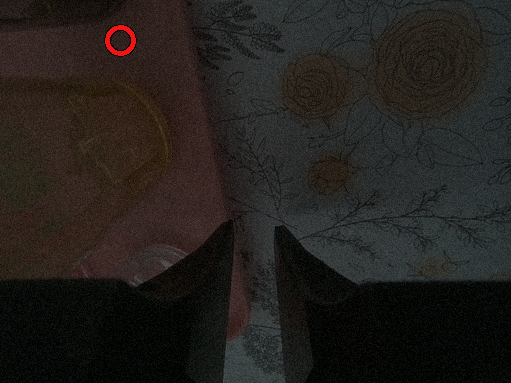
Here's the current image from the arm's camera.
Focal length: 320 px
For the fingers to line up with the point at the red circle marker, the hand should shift 6.0 centimetres left.
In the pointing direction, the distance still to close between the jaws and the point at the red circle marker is 6.0 centimetres.
